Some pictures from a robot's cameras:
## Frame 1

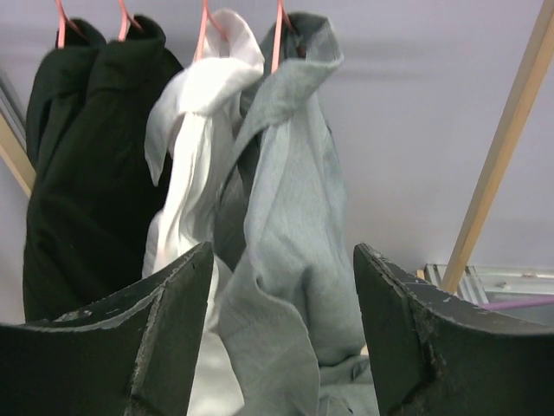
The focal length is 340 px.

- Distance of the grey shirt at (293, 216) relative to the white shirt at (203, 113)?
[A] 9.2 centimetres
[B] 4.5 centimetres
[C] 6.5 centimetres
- A
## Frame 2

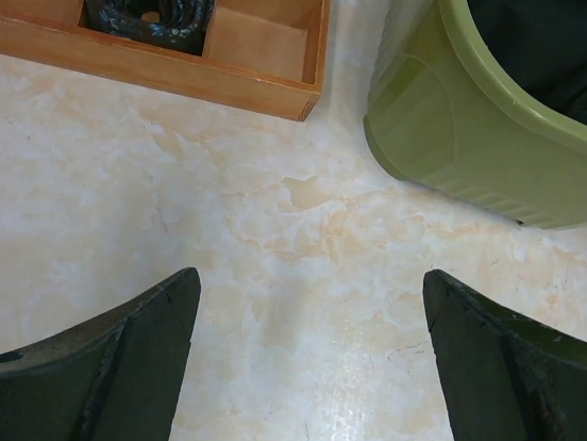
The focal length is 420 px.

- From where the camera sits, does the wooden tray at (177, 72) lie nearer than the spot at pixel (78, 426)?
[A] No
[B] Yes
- A
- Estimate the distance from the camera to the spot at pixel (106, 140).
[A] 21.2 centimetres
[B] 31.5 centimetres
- B
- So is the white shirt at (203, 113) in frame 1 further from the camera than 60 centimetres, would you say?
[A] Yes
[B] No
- B
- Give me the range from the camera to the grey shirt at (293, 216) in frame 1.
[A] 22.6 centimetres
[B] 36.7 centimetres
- A
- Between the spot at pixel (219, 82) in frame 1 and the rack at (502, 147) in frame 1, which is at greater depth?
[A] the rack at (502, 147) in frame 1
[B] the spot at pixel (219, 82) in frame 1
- A
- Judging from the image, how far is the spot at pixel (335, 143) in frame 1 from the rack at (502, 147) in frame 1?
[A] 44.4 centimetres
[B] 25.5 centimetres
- B
